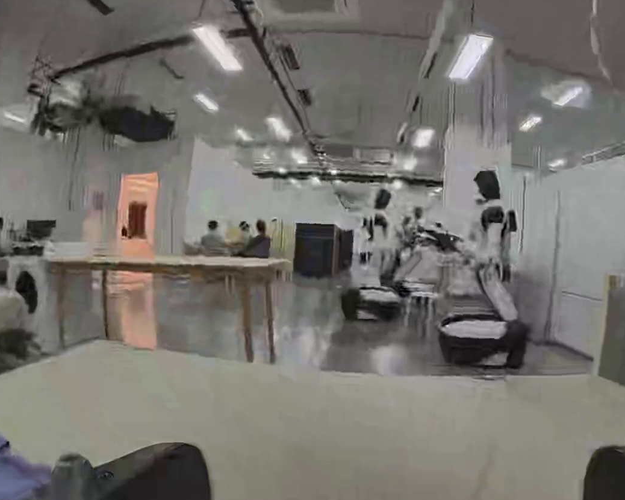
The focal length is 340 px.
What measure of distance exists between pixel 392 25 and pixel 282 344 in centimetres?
562.9

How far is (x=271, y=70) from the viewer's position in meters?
5.10

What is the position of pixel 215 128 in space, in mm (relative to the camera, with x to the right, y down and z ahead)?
(-2391, -2868, 7813)

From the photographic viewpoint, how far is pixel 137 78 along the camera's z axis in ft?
22.46

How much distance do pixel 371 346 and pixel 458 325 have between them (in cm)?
85.7

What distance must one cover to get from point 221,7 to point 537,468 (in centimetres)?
538.6

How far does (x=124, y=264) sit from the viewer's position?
2.02 m

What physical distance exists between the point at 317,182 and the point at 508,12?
536.0cm

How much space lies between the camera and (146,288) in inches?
241.56

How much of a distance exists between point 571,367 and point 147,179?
814.5 centimetres

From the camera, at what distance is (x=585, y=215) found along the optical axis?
2.34 metres

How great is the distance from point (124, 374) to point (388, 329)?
303.0 cm

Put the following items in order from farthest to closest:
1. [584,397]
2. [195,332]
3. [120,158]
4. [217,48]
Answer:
[120,158]
[217,48]
[195,332]
[584,397]

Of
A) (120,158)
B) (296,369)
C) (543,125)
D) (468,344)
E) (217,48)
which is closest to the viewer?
(296,369)

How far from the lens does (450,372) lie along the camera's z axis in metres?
2.18

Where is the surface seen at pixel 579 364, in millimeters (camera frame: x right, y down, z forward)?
(2144, 921, 2073)

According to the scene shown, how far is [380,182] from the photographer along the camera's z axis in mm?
7621

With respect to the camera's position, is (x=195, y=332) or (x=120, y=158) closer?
(x=195, y=332)

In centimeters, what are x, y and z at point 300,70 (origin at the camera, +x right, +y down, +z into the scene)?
(-45.9, -404.3, 721.2)

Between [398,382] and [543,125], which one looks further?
[543,125]

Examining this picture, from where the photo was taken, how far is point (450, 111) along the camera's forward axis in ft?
18.67

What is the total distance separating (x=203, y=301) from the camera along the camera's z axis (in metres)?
5.19

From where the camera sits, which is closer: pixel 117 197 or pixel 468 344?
pixel 468 344
